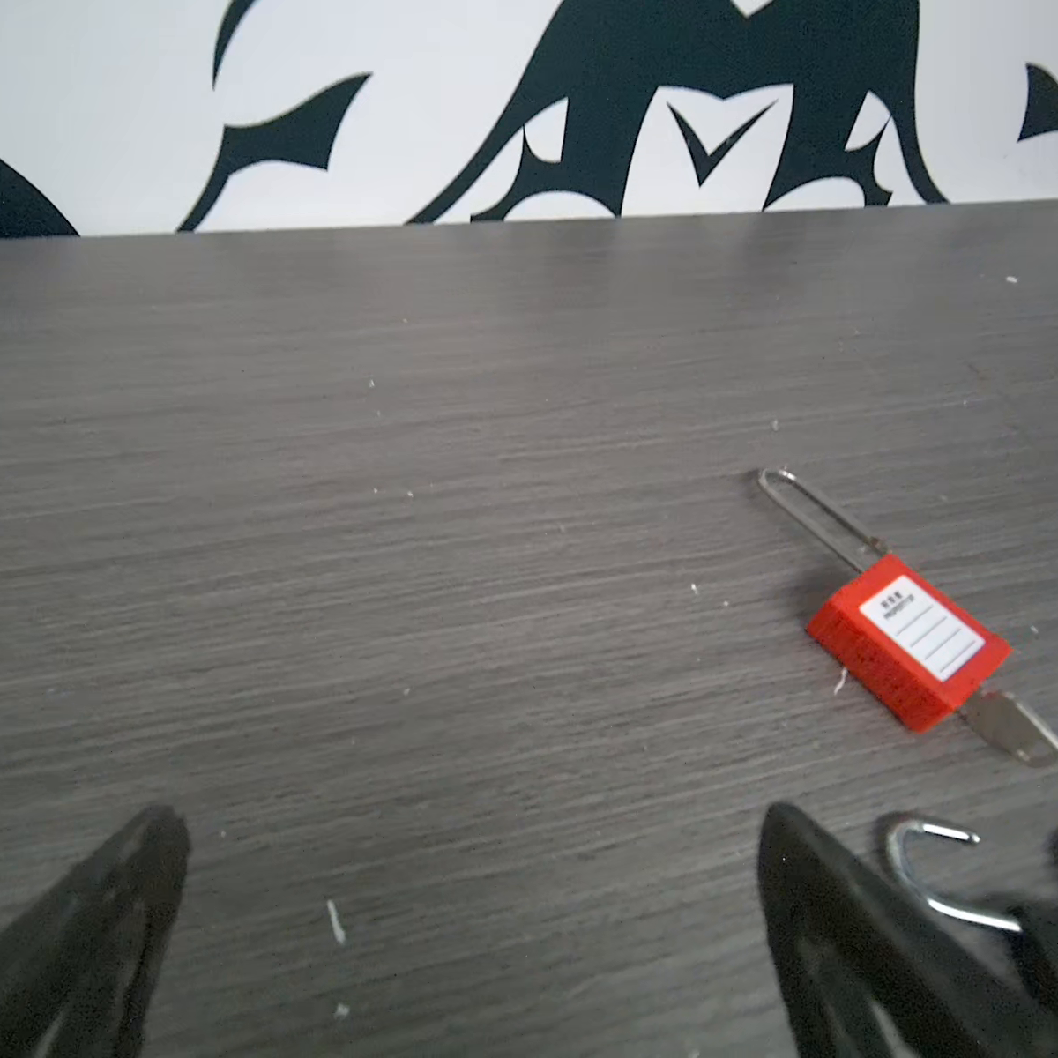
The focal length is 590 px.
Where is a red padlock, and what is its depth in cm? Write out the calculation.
Location: (920, 651)
Endpoints: (857, 678), (932, 586)
Size in pixels = sqrt((932 - 857)**2 + (678 - 586)**2) = 119 px
Actual size ~ 4.1 cm
Distance = focal length * actual size / size in pixels = 590 * 4.1 / 119 = 20.3 cm
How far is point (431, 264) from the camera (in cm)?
38.3
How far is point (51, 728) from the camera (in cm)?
18.8
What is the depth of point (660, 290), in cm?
37.5
